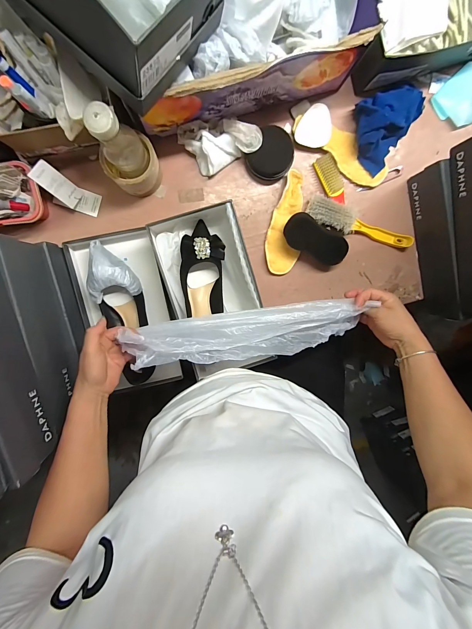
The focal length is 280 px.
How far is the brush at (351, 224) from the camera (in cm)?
57.8
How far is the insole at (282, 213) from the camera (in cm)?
57.1
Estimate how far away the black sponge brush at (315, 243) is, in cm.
56.8
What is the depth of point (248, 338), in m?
0.45
